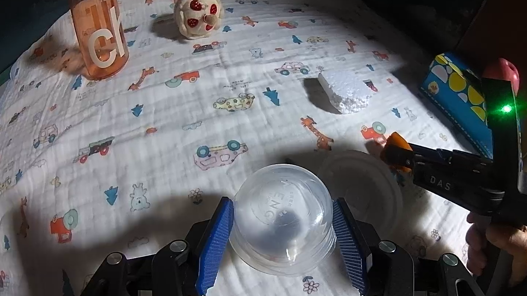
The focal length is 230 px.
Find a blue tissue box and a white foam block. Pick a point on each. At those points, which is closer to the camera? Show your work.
Blue tissue box: at (449, 85), depth ≈ 30.8 cm
White foam block: at (349, 95), depth ≈ 26.9 cm
Depths: 26.9 < 30.8
Closer: white foam block
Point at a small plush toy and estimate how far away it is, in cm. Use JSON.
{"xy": [198, 7], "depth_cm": 27.7}
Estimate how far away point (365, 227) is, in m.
0.09
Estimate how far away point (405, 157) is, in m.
0.21
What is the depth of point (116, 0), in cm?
19.4
